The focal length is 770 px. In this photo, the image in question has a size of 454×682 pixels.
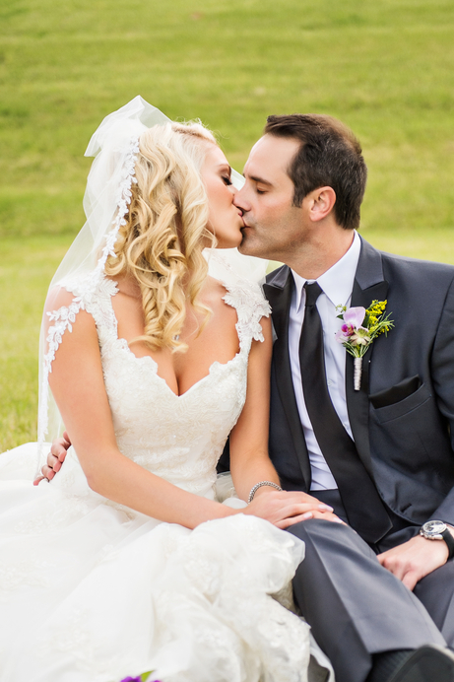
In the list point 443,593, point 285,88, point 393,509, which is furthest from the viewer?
point 285,88

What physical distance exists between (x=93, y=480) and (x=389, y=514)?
4.00 feet

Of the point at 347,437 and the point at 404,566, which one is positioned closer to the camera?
the point at 404,566

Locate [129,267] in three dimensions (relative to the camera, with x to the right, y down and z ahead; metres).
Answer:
(-0.40, -0.30, 3.21)

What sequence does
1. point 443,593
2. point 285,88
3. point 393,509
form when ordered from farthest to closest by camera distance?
point 285,88 → point 393,509 → point 443,593

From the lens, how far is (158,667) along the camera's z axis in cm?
228

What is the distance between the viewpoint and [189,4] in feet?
103

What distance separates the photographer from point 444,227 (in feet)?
60.4

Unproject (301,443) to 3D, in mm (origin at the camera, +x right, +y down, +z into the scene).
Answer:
(330, 454, 3384)

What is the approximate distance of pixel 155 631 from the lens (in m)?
2.44

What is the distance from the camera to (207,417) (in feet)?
10.4

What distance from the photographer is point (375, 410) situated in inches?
125

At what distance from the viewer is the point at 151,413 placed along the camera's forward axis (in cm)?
305

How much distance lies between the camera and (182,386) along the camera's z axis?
10.5 feet

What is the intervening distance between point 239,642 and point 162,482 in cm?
75

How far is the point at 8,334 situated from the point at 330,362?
7585 millimetres

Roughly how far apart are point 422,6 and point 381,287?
3051cm

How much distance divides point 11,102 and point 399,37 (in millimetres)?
14080

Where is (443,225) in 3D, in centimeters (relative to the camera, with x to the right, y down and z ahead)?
(524, -280, 1853)

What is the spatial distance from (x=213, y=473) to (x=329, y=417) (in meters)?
0.56

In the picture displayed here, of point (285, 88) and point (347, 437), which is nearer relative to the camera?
point (347, 437)

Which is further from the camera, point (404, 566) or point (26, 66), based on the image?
point (26, 66)

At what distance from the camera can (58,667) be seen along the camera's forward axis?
91.8 inches
